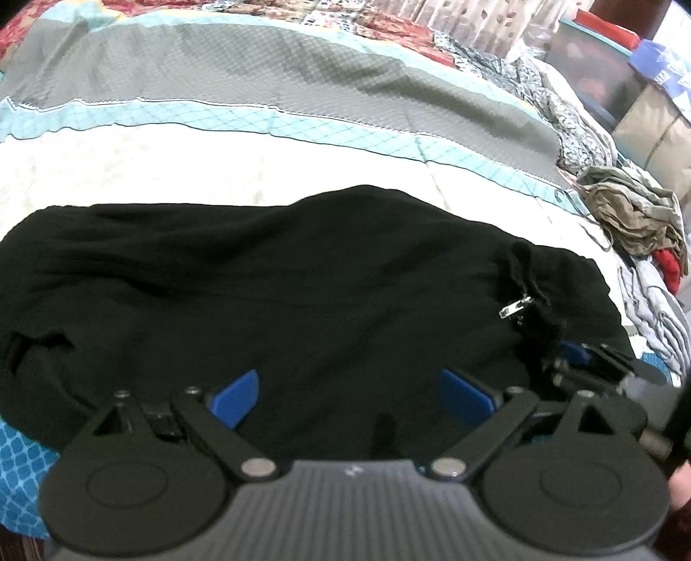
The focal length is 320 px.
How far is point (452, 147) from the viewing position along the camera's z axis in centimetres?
49.1

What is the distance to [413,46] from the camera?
60.2 cm

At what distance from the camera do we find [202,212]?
0.221m

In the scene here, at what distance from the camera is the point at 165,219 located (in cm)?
20.7

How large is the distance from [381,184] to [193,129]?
0.256 m

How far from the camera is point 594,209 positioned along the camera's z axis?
0.532 m

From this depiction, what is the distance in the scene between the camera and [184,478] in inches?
2.05

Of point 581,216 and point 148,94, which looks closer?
point 148,94

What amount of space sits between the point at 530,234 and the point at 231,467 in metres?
0.479

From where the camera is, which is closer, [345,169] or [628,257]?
[345,169]

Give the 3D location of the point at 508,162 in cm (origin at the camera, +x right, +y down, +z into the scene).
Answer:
(30.7, -27.5, 54.6)

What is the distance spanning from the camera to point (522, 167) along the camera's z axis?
0.559m

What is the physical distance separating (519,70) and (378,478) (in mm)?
1324

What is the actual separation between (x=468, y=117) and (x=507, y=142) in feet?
0.369

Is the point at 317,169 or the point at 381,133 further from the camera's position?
the point at 381,133

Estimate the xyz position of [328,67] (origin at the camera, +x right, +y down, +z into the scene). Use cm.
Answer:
(-4.1, -41.2, 46.3)

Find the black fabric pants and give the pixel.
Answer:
(302, 302)

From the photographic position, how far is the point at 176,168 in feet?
0.963
